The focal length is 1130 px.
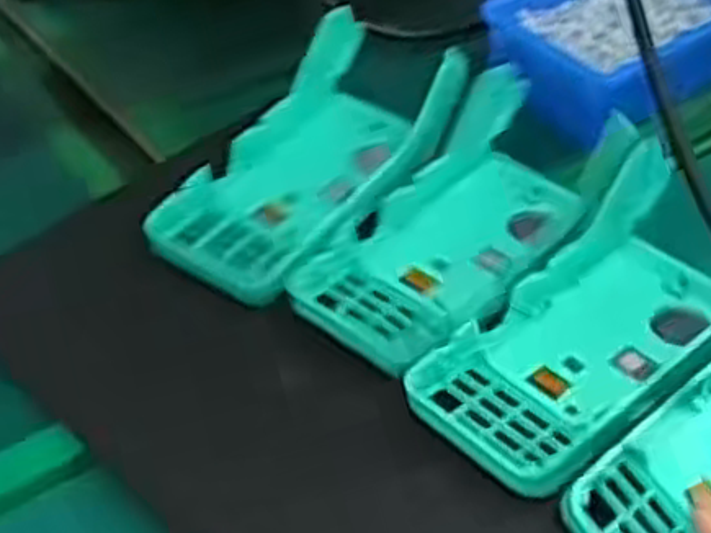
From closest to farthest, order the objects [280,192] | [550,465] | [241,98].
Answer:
[550,465] → [280,192] → [241,98]

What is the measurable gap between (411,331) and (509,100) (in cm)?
14.9

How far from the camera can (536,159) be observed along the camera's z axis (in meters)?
0.630

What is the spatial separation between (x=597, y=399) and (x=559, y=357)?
0.028 m

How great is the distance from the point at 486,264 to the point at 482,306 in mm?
29

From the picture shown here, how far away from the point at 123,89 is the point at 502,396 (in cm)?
40.3

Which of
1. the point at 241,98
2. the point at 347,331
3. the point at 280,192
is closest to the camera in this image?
the point at 347,331

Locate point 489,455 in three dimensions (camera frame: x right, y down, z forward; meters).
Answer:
(0.052, 0.073, 0.439)

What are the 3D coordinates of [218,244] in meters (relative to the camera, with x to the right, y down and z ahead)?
(-0.065, -0.010, 0.536)

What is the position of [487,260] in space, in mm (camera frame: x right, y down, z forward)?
(63, -3, 540)

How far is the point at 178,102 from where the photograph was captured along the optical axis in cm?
79.0

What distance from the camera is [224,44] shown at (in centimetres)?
79.0

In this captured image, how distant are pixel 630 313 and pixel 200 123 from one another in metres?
0.398

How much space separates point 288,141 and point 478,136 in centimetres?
9.8

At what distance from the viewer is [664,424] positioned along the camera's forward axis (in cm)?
43.6

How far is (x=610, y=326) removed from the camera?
0.501m

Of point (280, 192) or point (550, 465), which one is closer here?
point (550, 465)

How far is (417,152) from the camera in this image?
571 millimetres

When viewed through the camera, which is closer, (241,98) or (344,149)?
(344,149)

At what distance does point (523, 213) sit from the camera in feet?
1.858

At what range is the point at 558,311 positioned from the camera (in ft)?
1.656

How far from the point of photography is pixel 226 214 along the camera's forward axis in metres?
0.551

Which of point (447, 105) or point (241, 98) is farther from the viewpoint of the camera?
point (241, 98)
